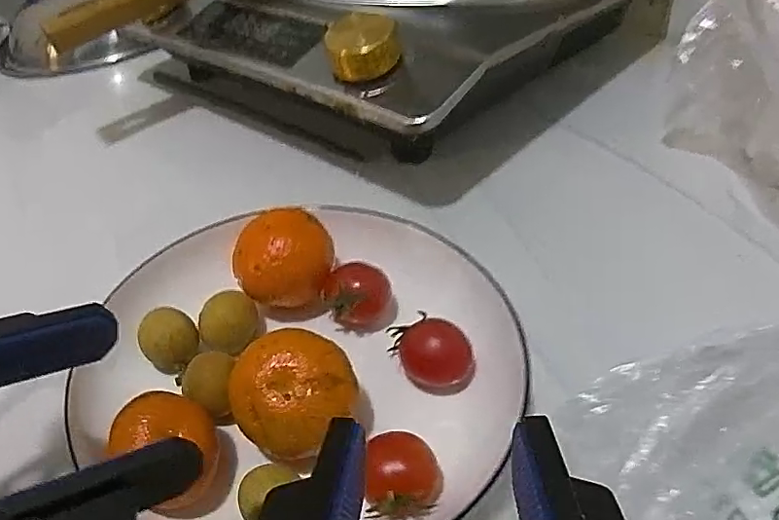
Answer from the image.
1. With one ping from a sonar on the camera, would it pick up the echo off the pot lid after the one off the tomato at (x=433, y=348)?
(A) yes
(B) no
A
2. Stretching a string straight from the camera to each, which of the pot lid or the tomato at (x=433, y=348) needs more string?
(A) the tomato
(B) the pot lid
B
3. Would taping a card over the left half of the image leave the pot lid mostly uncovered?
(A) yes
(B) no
B
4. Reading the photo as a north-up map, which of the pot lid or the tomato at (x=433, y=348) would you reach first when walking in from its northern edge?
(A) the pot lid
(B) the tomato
A
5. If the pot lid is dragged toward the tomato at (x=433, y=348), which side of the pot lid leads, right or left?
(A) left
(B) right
B
